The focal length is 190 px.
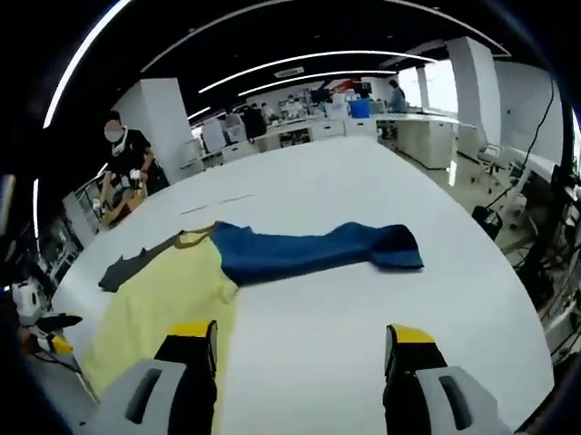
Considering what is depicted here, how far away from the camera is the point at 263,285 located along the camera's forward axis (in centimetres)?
22.4

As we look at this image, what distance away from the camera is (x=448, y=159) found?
1.962 meters

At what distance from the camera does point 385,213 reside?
0.292m

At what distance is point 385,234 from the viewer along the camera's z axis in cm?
22.4

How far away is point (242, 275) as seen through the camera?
0.755 ft

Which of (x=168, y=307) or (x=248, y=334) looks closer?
(x=248, y=334)

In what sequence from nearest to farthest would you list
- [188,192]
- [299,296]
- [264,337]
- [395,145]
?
[264,337]
[299,296]
[188,192]
[395,145]

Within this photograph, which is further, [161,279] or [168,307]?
[161,279]

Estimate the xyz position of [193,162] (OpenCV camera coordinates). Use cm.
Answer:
(-161.8, -112.6, 252.3)

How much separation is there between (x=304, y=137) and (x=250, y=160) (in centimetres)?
403.1

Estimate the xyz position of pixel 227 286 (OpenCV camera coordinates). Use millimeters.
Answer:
(-87, 64, 220)

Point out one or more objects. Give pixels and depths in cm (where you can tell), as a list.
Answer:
- blue sleeve (318,254): 24.1 cm
- person (127,159)

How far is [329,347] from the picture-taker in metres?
0.148

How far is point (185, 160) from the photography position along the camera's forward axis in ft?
7.825

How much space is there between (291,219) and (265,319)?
0.655ft

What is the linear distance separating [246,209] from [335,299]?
319 millimetres

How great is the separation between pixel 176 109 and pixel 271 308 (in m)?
3.765

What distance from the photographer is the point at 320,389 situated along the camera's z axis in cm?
12.0
